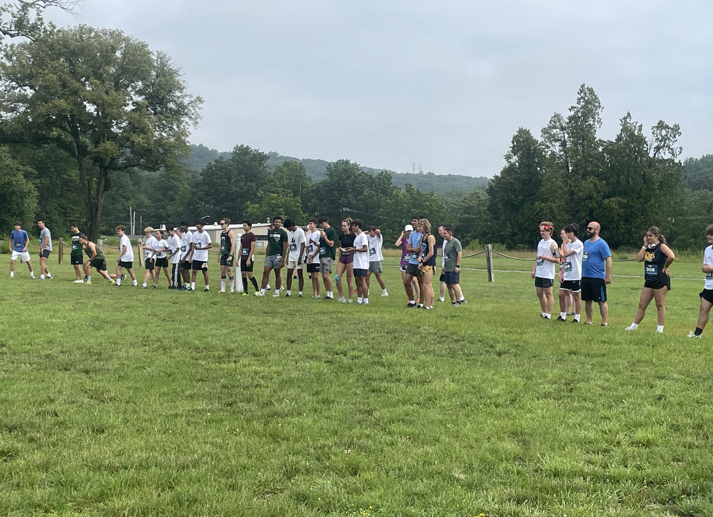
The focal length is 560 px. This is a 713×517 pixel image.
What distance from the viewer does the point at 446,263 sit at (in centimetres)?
1209

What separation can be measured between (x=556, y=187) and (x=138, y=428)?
61788mm

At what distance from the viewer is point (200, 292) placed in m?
14.3

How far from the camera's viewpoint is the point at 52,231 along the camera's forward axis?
6912cm

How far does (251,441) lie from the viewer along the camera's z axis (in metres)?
3.90

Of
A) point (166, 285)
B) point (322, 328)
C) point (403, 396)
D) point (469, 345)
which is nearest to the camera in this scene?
point (403, 396)

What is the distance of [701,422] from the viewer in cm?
429

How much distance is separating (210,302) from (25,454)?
343 inches

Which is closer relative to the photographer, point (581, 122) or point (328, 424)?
point (328, 424)

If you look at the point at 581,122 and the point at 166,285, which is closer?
the point at 166,285

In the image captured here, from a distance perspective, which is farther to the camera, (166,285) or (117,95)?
(117,95)

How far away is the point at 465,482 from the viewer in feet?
10.7

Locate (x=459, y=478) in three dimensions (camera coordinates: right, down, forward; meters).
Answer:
(0.61, 1.31, 3.32)

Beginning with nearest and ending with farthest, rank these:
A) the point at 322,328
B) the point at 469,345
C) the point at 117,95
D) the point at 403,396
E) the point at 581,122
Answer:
1. the point at 403,396
2. the point at 469,345
3. the point at 322,328
4. the point at 117,95
5. the point at 581,122

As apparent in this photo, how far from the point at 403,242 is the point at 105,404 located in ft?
33.9

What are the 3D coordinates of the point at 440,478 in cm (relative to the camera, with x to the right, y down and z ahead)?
(50, 131, 331)

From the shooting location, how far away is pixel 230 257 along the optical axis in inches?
564

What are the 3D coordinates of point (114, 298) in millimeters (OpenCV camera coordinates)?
(-5518, 902, 12664)

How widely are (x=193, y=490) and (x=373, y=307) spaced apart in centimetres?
866

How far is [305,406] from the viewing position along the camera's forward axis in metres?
4.76

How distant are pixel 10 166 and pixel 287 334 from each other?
5500 cm

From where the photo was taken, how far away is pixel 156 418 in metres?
4.38

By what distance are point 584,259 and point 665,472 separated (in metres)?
6.26
